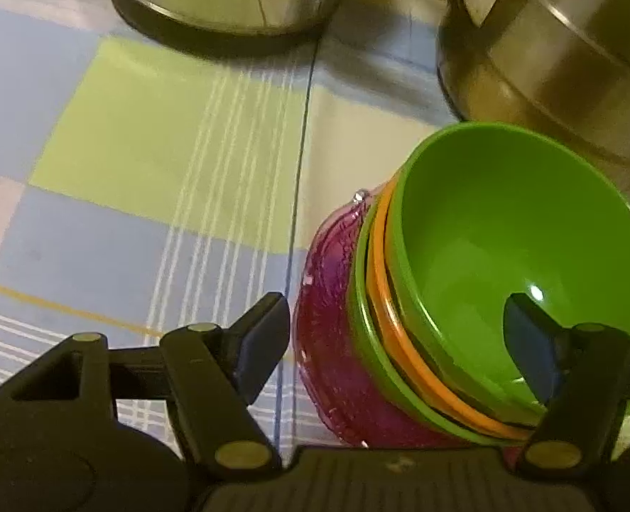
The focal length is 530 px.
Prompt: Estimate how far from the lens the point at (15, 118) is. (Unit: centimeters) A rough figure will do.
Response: Around 32cm.

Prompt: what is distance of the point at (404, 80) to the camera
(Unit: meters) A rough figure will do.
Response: It's roughly 0.44m from the lens.

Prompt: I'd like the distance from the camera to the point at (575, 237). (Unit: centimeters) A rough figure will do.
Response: Roughly 26cm.

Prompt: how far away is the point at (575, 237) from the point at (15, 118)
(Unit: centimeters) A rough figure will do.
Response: I get 36cm.

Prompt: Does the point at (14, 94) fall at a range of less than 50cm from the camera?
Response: yes

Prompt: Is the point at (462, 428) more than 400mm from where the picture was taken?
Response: no

